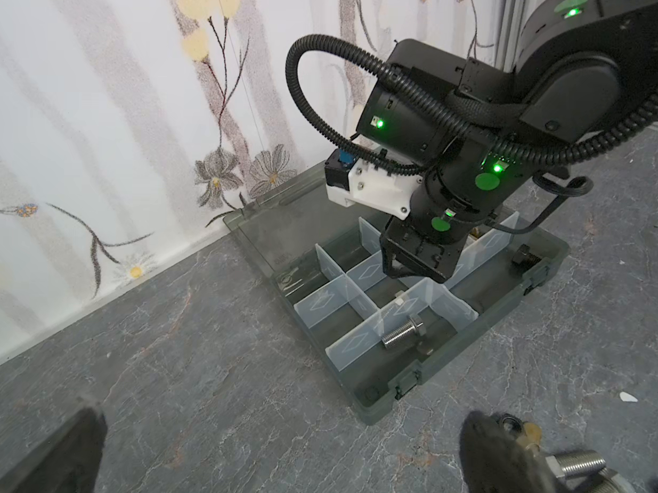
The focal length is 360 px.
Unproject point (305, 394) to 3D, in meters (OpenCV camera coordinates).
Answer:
(-0.030, 0.154, 0.408)

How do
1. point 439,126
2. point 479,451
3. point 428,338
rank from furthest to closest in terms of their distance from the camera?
point 428,338 > point 439,126 > point 479,451

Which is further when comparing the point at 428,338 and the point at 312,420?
the point at 428,338

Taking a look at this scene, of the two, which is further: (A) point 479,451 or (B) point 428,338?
(B) point 428,338

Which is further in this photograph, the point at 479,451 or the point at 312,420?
the point at 312,420

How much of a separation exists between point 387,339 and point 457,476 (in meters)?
0.128

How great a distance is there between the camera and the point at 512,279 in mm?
480

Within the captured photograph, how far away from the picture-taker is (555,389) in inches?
15.61

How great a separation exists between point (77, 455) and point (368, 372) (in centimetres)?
36.1

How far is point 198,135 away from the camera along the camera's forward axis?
1.750 feet

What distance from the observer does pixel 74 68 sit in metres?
0.394

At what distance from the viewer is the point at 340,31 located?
604 mm

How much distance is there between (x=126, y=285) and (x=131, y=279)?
3.8 cm

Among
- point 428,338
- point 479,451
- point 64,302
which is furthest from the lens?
point 64,302

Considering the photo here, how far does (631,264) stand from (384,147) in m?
0.392

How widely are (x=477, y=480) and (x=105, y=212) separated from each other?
1.837ft

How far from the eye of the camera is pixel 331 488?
0.351 m

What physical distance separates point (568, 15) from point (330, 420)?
0.363 metres

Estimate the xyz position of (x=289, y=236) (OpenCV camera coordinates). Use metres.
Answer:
(-0.067, -0.015, 0.566)

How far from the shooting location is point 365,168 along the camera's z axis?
338 mm

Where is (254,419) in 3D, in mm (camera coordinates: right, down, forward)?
(-84, 176, 393)

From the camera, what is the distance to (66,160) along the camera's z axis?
17.10 inches

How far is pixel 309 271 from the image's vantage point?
0.504m
